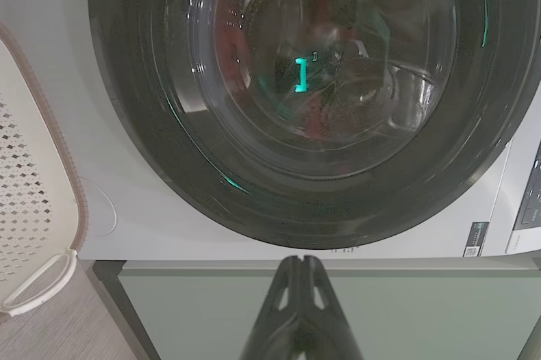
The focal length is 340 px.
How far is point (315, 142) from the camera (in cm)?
45.8
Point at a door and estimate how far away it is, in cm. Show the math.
Position in the image: (160, 139)
Edges: (119, 119), (522, 119)
Apparent span = 522 − 119 = 403 px
Real span ≈ 47.8 cm
Distance from the camera = focal length × real span / apparent span = 340 × 47.8 / 403 = 40.3 cm
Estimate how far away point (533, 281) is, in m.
0.559
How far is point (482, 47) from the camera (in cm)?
36.3
